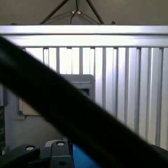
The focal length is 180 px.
Prompt: In this image, which is closer: the slatted table at column 109, row 39 or the spot at pixel column 56, row 14?
Response: slatted table at column 109, row 39

Prompt: In this image, which is closer: the spot at pixel column 82, row 38 or the spot at pixel column 144, row 4?
Response: spot at pixel column 82, row 38

Prompt: In this image, which is closer: the spot at pixel column 122, row 53 or the spot at pixel column 87, row 15?
Response: spot at pixel column 122, row 53

Prompt: Give me the depth of the spot at pixel column 11, row 38. Report lengths in centimetres. Roughly is fine. Number only.
Response: 31

Prompt: Measure how far the slatted table at column 109, row 39 and the spot at pixel column 82, row 38 are from each other. Report lengths in centimetres. Roughly is fine. Number only.
Response: 5

Prompt: I want to know how far the spot at pixel column 106, row 61 is from the camera. Report lengths in centimetres. Roughly is fine. Number only.
Response: 33

